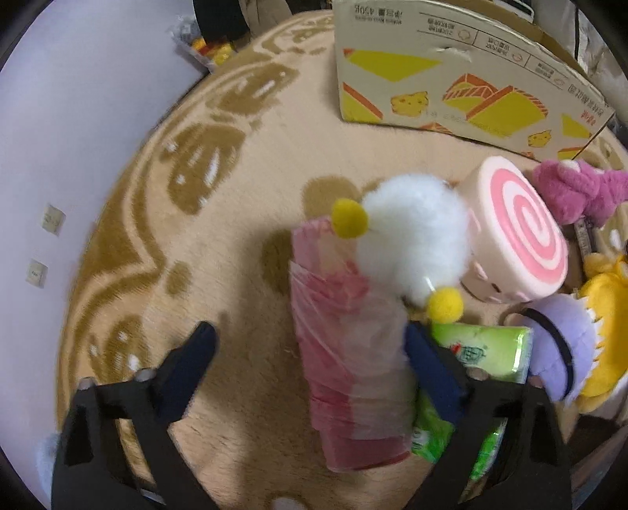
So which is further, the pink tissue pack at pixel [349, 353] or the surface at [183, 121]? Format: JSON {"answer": "surface at [183, 121]"}
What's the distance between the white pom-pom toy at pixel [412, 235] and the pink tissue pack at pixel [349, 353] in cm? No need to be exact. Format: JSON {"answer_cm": 6}
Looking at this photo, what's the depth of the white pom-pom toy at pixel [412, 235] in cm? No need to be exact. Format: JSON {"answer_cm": 9}
